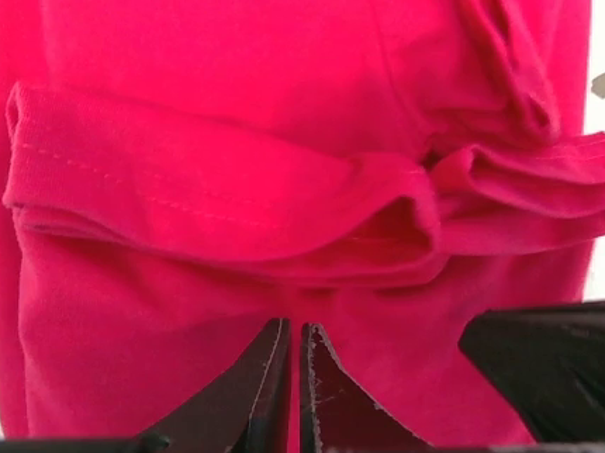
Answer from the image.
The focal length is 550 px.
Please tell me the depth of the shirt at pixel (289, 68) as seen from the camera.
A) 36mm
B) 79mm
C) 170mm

C

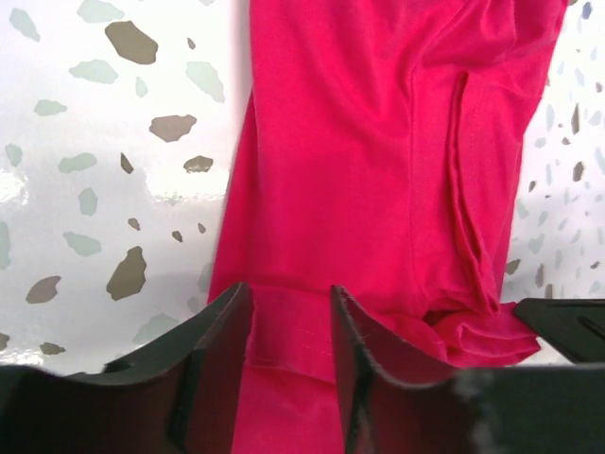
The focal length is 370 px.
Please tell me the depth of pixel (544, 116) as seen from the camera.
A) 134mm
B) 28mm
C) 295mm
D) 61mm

C

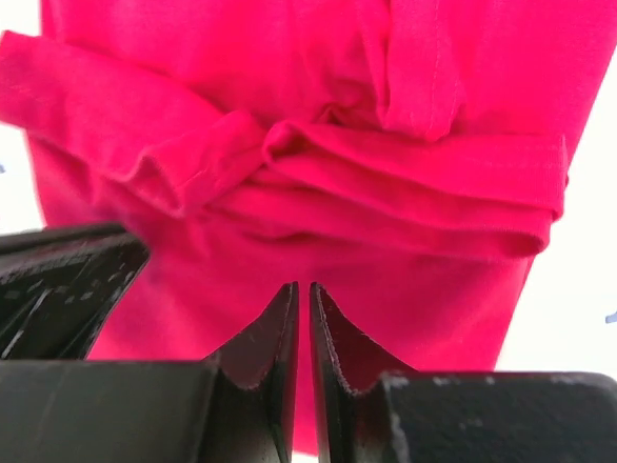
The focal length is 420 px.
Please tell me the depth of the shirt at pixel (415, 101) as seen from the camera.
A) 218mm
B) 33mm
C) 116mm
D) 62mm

C

